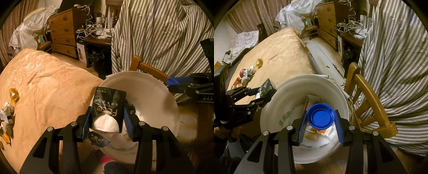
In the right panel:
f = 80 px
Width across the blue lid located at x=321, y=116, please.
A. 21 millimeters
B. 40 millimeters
B.
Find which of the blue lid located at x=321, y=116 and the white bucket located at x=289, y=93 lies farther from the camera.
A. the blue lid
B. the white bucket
B.
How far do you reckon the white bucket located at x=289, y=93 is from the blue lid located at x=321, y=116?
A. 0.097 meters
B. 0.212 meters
B.
